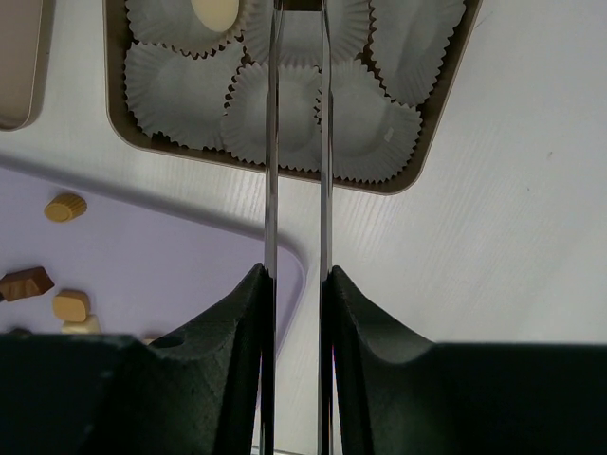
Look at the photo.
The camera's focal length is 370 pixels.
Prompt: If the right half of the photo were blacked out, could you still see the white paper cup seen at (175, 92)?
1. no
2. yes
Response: 2

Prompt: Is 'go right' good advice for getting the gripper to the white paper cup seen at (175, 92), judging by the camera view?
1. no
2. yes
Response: 1

